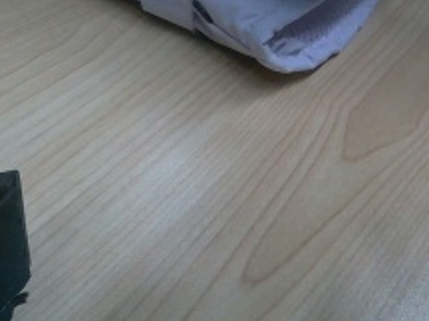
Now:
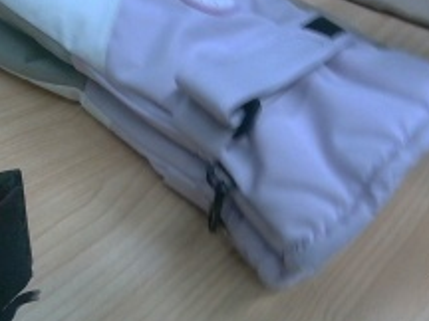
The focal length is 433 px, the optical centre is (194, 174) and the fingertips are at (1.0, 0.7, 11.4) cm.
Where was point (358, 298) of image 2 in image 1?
[364, 93]
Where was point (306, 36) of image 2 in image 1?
out of view
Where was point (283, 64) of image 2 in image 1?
out of view
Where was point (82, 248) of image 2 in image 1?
[60, 77]
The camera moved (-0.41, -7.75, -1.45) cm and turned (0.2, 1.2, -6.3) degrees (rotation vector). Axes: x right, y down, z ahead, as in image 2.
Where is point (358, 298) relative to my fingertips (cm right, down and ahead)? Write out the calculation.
In image 1: (364, 93)
Lens distortion: small
Without the rotation = (364, 93) rotated by (-0.2, -1.2, 6.3) degrees = (361, 114)
Parallax in y = 114 − 298 = -184 px
Pixels from centre = 114 − 174 = -60 px
Depth = (focal length × move down − pixels from centre × move ahead) ÷ parallax = (433 × (-7.75) − (-60) × (-1.45)) ÷ (-184) = (-3355.75 − 87) ÷ (-184) = -3442.75 ÷ (-184) = 18.7 cm
Right of the camera = (x − centre x) × depth ÷ focal length = (358 − 194) × 18.7 ÷ 433 = 7.1 cm
Down from the camera = (y − centre y) × depth ÷ focal length = (298 − 174) × 18.7 ÷ 433 = 5.4 cm
Offset = (right, down, depth) − fingertips = (7.1, 5.4, 18.7) − (1.0, 0.7, 11.4) = (6.1, 4.7, 7.3) cm
Between the fingers? no
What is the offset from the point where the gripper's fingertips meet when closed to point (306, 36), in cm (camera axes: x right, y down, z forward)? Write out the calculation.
In image 1: out of view, so can't triangulate
Depth by eye ≈ 17.6 cm
Right of the camera = (x − centre x) × depth ÷ focal length = (306 − 194) × 17.6 ÷ 433 = 4.6 cm
Down from the camera = (y − centre y) × depth ÷ focal length = (36 − 174) × 17.6 ÷ 433 = -5.6 cm
Offset = (right, down, depth) − fingertips = (4.6, -5.6, 17.6) − (1.0, 0.7, 11.4) = (3.6, -6.3, 6.2) cm
Between the fingers? no
